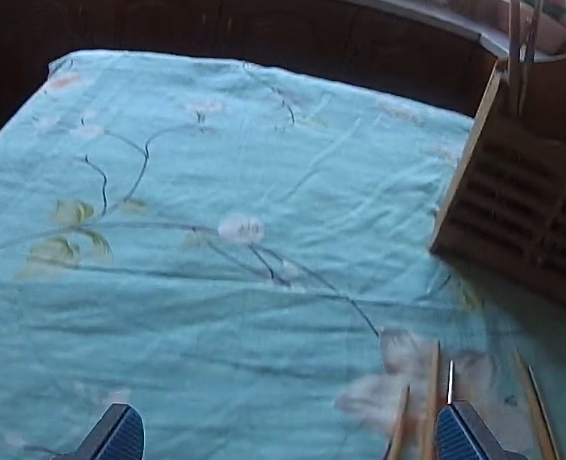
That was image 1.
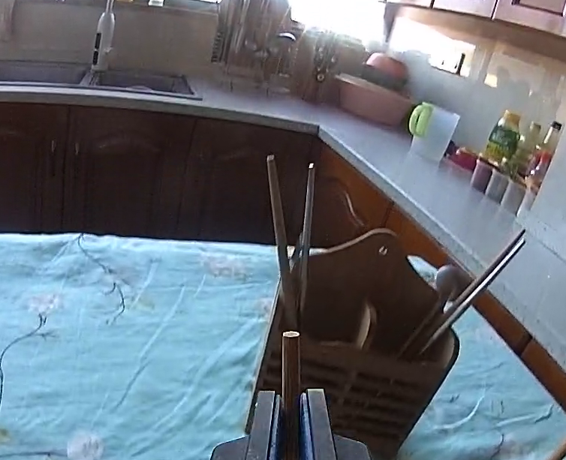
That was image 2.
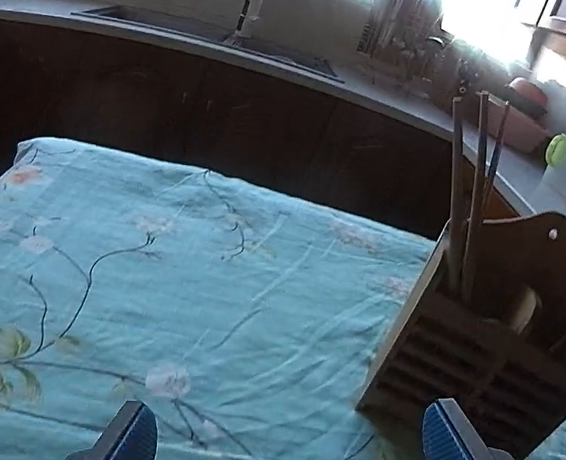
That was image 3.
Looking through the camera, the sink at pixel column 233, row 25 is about 1571 mm away.
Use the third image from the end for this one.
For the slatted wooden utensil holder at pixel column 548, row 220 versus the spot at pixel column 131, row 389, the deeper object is the slatted wooden utensil holder at pixel column 548, row 220.
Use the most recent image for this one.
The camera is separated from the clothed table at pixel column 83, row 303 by 320 mm.
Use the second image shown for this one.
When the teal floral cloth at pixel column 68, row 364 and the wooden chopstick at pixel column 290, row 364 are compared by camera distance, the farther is the teal floral cloth.
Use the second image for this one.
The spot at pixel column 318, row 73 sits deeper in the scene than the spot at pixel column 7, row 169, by 552 mm.
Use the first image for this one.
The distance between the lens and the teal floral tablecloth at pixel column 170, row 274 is 255 mm.
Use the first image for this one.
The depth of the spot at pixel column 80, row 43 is 1154 mm.
